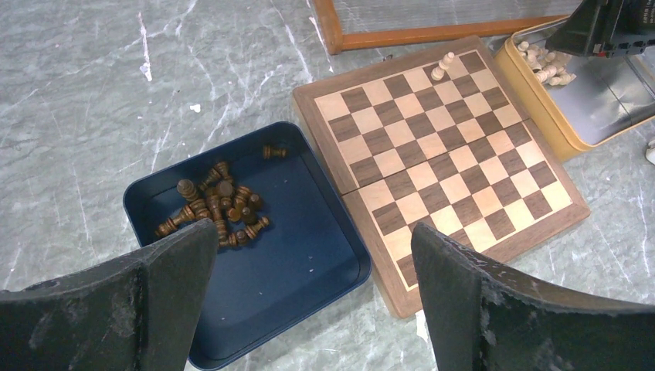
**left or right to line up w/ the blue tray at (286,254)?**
left

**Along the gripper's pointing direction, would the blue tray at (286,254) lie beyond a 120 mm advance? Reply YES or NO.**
NO

